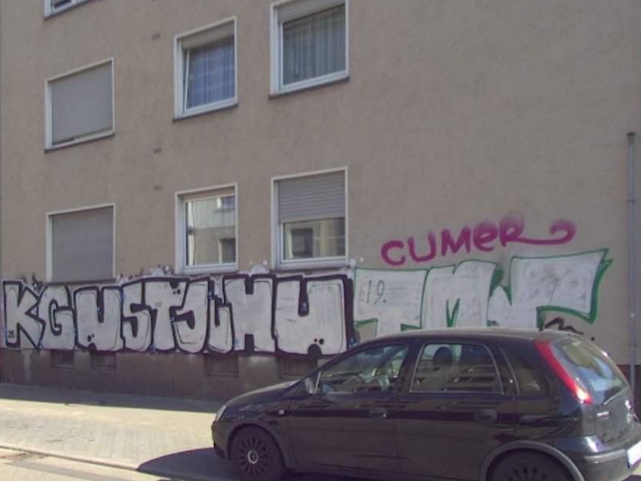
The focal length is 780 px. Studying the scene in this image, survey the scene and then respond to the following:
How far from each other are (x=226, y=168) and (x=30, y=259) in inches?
217

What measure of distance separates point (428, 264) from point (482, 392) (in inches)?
202

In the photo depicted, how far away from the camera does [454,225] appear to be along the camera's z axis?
11.1m

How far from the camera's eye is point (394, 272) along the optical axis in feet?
37.7

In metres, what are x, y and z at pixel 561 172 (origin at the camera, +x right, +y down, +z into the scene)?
(2.90, -0.78, 10.40)

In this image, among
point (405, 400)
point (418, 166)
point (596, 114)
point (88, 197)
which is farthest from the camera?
point (88, 197)

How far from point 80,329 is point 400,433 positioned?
10.2 metres

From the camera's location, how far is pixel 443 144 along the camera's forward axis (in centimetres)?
1125

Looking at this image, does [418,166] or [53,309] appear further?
[53,309]

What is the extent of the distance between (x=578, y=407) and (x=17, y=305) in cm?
1337

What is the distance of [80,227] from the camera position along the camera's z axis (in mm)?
15287

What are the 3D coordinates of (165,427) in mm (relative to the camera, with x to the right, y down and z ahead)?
(-2160, 2543, 10618)

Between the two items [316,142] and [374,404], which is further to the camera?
[316,142]

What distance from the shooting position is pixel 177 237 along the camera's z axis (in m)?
13.7

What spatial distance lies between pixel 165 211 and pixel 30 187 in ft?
13.5

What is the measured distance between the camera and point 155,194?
14.1 metres

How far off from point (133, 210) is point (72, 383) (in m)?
3.73

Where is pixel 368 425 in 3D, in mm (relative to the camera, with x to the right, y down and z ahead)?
(390, 1495, 6534)

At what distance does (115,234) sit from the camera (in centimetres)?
1459

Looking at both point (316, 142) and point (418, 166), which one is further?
point (316, 142)

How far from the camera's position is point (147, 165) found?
46.7 ft

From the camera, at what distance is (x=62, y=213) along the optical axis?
15.5 meters

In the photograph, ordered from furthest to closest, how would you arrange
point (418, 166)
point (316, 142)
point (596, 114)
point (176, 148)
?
1. point (176, 148)
2. point (316, 142)
3. point (418, 166)
4. point (596, 114)
